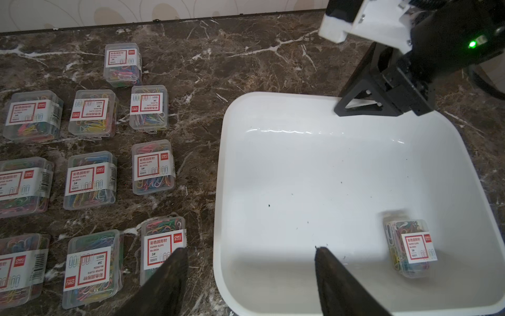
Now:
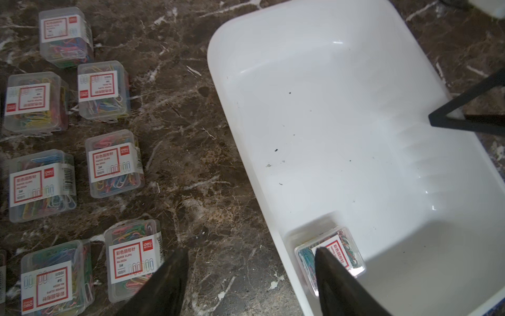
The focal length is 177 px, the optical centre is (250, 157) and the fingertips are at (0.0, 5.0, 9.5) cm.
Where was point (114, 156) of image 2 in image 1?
[155, 160]
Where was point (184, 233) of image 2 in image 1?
[206, 232]
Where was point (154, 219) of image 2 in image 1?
[182, 217]
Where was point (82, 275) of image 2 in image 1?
[117, 261]
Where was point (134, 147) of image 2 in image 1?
[171, 154]
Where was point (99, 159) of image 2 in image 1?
[142, 162]
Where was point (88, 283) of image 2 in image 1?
[120, 270]
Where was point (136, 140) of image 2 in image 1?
[171, 149]
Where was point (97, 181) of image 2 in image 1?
[139, 180]
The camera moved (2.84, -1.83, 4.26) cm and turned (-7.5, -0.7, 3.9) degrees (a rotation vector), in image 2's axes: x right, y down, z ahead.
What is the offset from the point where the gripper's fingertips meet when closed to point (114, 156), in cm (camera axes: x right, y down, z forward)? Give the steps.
Match in image 1: (155, 160)
Lens distortion: small
With the camera's turn undone = (155, 160) rotated by (7.5, 0.7, -3.9) degrees = (157, 143)
Shift in x = 157 - 114 = 43 px
Pixels from centre = 157 - 250 = -93 px
Depth = (focal length * move right - pixels from centre * move ahead) / shift = (177 * 2.84 - (-93) * 4.26) / 43 = (502.68 - (-396.18)) / 43 = 898.86 / 43 = 20.9 cm
Right of the camera = (x - centre x) * depth / focal length = (114 - 250) * 20.9 / 177 = -16.1 cm
Down from the camera = (y - centre y) * depth / focal length = (156 - 157) * 20.9 / 177 = -0.1 cm
From the fingertips = (right, down, depth) - fingertips = (-16.1, -0.1, 20.9) - (0.0, 5.0, 9.5) = (-16.1, -5.1, 11.4) cm
Between the fingers? no
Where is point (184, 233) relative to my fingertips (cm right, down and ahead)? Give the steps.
Match in image 1: (206, 232)
Lens distortion: small
With the camera's turn undone = (206, 232) rotated by (7.5, 0.7, -3.9) degrees = (214, 208)
Shift in x = 214 - 184 = 30 px
Pixels from centre = 214 - 250 = -36 px
Depth = (focal length * move right - pixels from centre * move ahead) / shift = (177 * 2.84 - (-36) * 4.26) / 30 = (502.68 - (-153.36)) / 30 = 656.04 / 30 = 21.9 cm
Right of the camera: about -8.2 cm
Down from the camera: about 8.8 cm
From the fingertips = (right, down, depth) - fingertips = (-8.2, 8.8, 21.9) - (0.0, 5.0, 9.5) = (-8.2, 3.8, 12.4) cm
Between the fingers? no
